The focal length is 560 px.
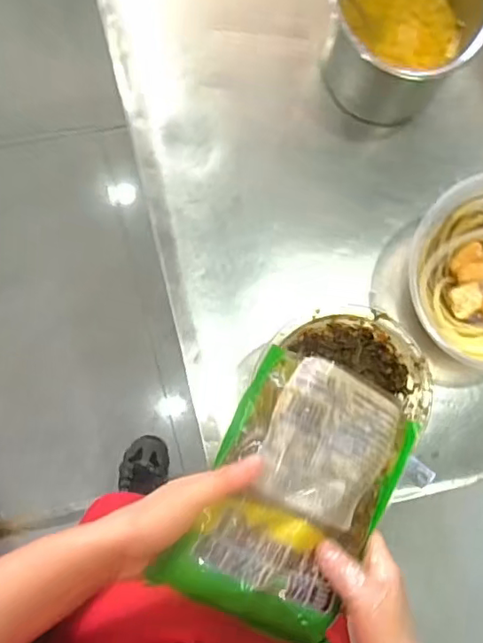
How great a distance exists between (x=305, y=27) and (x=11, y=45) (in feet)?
4.96

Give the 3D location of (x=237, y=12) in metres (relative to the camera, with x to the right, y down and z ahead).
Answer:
(0.003, -0.259, 0.612)

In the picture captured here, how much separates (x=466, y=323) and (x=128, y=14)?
0.41 meters

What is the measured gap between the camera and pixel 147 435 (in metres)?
1.27

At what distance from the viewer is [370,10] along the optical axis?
1.897 feet

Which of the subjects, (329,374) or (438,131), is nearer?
(329,374)

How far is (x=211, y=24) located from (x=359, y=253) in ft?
0.79

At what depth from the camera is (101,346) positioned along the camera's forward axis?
135.8cm

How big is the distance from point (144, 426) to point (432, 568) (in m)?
0.83

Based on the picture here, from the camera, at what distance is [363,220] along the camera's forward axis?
583 mm

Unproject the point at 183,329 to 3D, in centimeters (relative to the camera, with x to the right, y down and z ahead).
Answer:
(-5.3, 1.7, 55.6)

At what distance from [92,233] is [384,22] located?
2.998ft

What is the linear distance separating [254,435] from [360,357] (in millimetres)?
160

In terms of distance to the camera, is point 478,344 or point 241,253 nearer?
point 478,344

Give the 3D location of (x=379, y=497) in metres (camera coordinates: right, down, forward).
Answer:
(0.107, 0.137, 0.401)

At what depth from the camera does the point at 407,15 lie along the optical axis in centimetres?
58.2

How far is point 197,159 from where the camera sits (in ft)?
1.92

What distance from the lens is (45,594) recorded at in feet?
1.06

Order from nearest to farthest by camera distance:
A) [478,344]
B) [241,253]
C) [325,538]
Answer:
[325,538], [478,344], [241,253]

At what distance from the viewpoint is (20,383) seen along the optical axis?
1340 mm

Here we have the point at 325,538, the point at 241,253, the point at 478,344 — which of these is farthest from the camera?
the point at 241,253

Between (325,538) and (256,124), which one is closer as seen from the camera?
(325,538)

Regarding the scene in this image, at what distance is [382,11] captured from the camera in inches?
22.81
